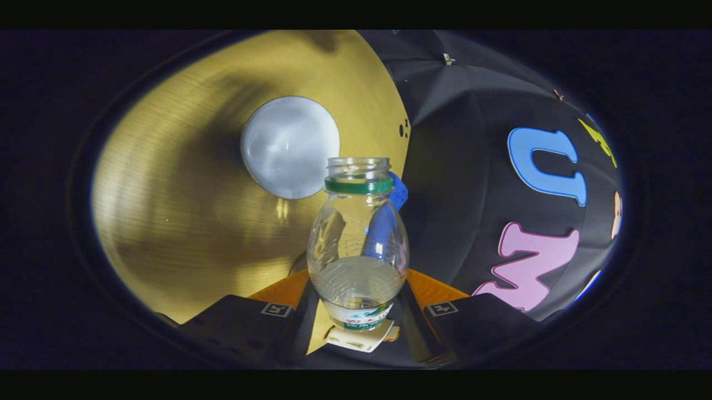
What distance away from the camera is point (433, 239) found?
46.4 cm

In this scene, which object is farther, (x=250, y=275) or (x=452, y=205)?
(x=452, y=205)

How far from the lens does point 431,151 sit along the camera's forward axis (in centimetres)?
52.9

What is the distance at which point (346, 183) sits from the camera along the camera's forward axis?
8.6 cm

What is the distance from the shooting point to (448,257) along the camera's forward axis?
0.422 m

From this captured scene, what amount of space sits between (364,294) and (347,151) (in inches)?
9.03

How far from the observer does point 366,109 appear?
0.289 metres

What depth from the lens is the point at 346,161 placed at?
8.6 centimetres

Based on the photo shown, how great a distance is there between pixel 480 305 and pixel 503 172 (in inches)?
19.43

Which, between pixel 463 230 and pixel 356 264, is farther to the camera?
pixel 463 230

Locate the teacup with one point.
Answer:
(290, 148)

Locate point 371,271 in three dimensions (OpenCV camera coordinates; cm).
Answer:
(0.8, 4.2, 9.2)

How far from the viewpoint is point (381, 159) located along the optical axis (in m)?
0.088

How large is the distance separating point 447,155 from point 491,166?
151 millimetres

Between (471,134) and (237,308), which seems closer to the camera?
(237,308)

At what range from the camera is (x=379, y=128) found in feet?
1.135

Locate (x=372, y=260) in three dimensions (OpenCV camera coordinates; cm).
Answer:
(0.9, 3.4, 9.1)

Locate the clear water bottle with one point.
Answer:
(357, 244)

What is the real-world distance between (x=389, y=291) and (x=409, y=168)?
1.768ft
